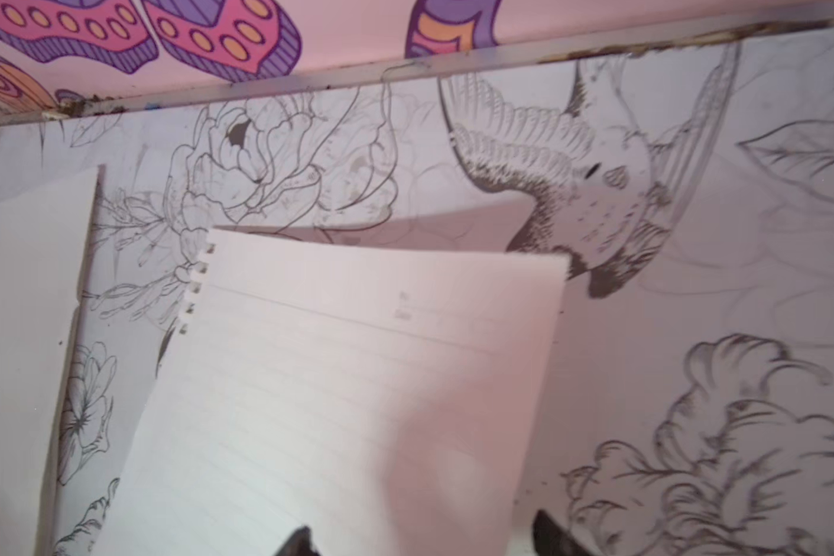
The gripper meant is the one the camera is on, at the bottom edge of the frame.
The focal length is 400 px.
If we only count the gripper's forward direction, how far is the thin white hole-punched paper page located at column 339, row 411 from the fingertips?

62mm

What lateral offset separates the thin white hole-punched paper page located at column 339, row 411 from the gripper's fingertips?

35mm to the left

